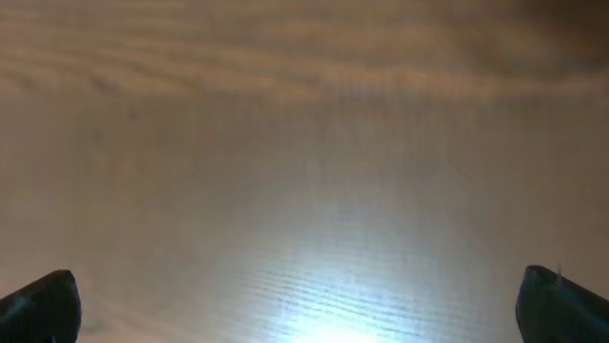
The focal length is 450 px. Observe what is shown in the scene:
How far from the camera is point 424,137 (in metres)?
0.259

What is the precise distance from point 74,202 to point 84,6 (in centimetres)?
16.1

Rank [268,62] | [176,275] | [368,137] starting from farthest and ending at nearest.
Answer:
[176,275], [268,62], [368,137]

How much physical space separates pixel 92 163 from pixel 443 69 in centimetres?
27.1

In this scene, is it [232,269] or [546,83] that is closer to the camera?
[546,83]

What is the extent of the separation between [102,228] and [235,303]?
127 millimetres

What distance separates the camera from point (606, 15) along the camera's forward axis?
226mm

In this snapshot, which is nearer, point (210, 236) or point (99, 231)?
point (210, 236)

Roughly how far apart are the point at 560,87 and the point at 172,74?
25.0 centimetres

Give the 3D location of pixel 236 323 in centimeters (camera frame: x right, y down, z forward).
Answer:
(-4.6, 10.1, 30.4)

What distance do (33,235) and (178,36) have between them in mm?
213

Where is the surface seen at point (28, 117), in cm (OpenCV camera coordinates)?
(-24.0, -4.7, 37.6)

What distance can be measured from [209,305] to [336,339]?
92 millimetres

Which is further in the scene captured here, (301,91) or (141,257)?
(141,257)

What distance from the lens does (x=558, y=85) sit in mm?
235

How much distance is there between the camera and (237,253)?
0.303 m

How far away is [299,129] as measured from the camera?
28.7 cm

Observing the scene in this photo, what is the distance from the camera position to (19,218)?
1.245 feet

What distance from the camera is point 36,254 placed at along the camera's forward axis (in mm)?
372

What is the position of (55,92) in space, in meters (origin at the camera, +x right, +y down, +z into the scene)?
(-0.210, -0.066, 0.364)

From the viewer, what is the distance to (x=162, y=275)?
32.6cm

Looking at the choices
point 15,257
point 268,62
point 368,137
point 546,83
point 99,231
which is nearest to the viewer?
point 546,83

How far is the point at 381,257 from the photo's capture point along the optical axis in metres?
0.269
